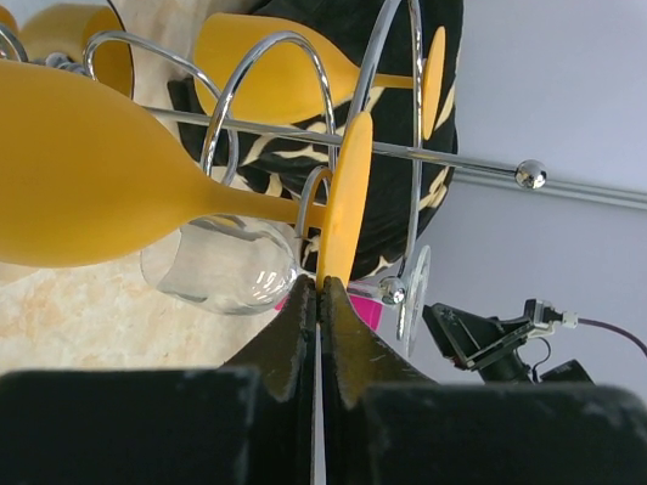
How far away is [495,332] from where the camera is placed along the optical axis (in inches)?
24.54

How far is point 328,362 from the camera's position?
84 millimetres

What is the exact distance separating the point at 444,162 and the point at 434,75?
0.403 ft

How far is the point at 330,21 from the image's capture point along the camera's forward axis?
0.468 metres

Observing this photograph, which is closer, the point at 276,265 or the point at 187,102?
the point at 276,265

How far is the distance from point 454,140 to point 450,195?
349 millimetres

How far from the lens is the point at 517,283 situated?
40.40 inches

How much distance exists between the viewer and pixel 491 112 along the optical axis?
867 millimetres

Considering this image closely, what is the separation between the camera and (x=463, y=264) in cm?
106.3

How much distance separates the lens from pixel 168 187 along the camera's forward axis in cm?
14.1

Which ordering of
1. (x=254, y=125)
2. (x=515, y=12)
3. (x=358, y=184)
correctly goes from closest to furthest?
(x=358, y=184), (x=254, y=125), (x=515, y=12)

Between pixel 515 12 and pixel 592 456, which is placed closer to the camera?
pixel 592 456

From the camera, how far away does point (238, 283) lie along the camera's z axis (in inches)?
11.91

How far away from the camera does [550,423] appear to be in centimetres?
3.3

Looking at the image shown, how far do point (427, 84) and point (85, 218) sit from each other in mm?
241

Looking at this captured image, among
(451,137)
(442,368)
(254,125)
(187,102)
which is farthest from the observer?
(442,368)

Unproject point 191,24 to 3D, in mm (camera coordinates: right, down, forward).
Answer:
(-124, -205, 437)

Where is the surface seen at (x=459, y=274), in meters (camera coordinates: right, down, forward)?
(0.300, 0.069, 1.060)

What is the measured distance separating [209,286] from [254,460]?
0.273m

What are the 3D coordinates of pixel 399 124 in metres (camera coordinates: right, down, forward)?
(0.087, -0.135, 0.538)

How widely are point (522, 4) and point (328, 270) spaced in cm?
62.0

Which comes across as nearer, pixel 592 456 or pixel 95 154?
pixel 592 456

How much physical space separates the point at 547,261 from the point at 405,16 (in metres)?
0.721
